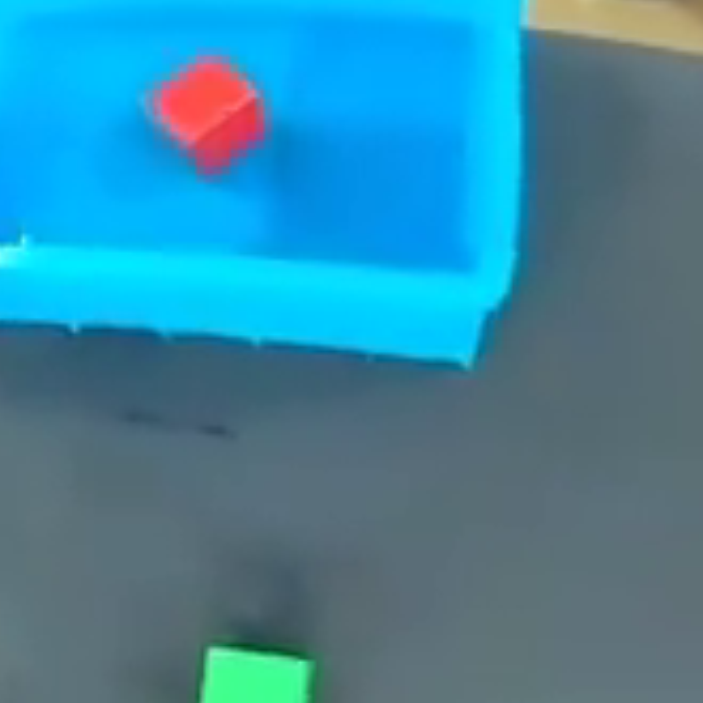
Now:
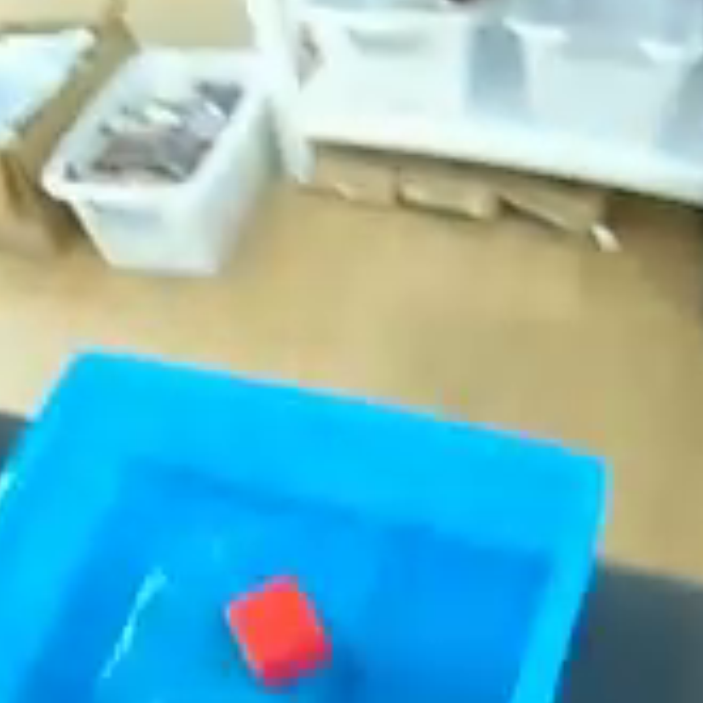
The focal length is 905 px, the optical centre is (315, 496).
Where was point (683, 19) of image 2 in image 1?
out of view
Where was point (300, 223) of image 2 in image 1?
out of view
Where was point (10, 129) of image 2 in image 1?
out of view
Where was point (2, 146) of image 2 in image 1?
out of view
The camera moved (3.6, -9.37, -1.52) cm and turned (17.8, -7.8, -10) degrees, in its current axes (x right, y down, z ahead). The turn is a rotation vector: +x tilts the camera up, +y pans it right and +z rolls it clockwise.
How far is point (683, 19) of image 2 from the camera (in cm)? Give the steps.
In image 1: out of view, so can't triangulate
Depth by eye ≈ 114.7 cm
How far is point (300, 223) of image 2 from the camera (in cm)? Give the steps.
In image 1: out of view, so can't triangulate
Depth by eye ≈ 154.3 cm
